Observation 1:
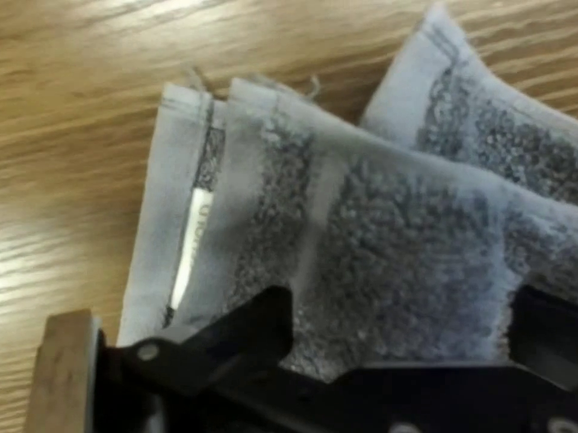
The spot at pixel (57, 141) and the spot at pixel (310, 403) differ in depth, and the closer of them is the spot at pixel (310, 403).
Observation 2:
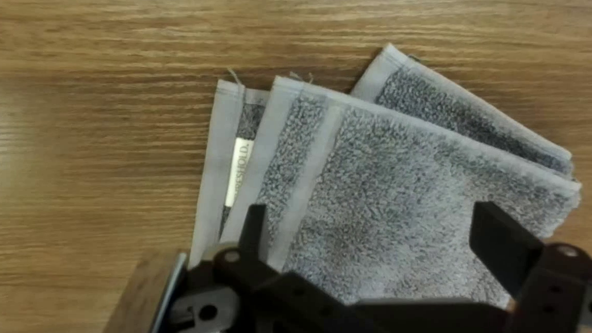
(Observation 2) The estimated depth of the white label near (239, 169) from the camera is 9.4 inches.
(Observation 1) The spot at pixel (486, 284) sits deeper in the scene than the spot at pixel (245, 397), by 2.5 inches.
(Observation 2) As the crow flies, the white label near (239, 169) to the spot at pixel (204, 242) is 2.3 inches.
